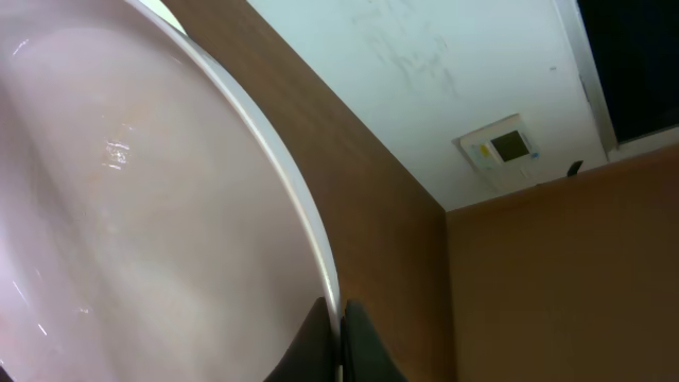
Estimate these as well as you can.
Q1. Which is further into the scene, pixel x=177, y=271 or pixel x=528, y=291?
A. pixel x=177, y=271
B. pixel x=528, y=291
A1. B

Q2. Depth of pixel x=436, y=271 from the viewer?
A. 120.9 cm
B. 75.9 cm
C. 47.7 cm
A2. B

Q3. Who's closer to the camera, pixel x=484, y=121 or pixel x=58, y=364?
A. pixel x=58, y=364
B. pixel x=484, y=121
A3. A

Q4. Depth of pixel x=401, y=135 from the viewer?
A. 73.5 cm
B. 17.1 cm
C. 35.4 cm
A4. A

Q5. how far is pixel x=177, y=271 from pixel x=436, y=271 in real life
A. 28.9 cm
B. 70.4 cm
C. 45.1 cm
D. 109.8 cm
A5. B

